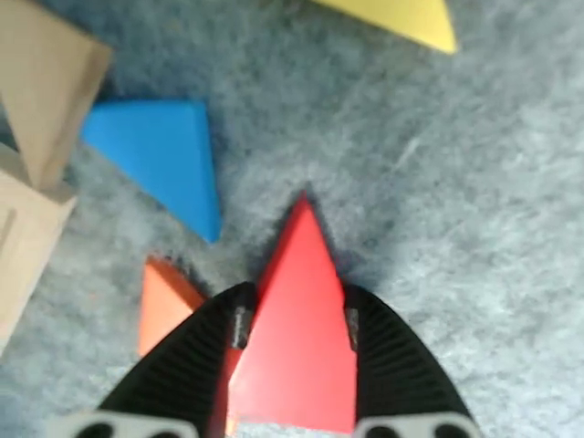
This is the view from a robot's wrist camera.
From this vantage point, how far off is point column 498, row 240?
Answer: around 0.109 metres
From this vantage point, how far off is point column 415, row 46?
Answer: around 0.088 metres
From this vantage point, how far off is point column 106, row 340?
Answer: around 0.141 metres
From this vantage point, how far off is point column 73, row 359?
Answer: around 0.147 metres
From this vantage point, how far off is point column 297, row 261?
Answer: around 0.107 metres
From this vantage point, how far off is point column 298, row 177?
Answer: around 0.105 metres
